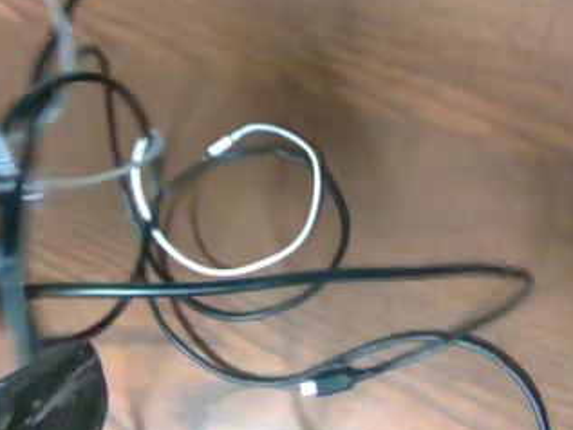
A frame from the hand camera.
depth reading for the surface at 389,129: 39.9cm
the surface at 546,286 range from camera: 33.6cm
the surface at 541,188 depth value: 35.5cm
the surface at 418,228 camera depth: 37.1cm
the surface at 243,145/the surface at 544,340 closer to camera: The surface at 544,340
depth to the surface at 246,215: 40.9cm
